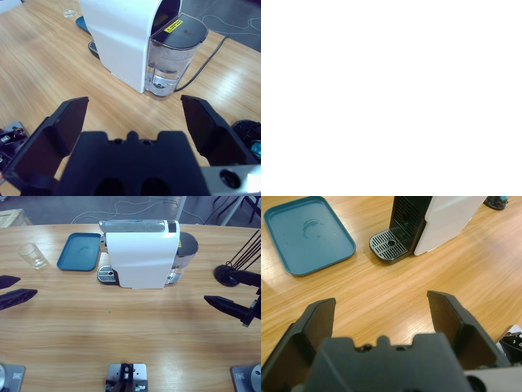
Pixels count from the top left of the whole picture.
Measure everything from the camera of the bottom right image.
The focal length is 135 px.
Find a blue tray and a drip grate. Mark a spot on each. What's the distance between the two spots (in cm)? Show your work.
Blue tray: at (309, 233), depth ~ 34.1 cm
Drip grate: at (388, 246), depth ~ 32.8 cm
Offset across the image ~ 20.6 cm
Depth offset = 34.1 - 32.8 = 1.3 cm
Distance = sqrt(offset across the image**2 + depth offset**2) = sqrt(20.6**2 + 1.3**2) = 20.6 cm
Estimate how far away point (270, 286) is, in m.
0.288
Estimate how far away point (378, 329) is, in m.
0.281
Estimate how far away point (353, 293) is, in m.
0.303
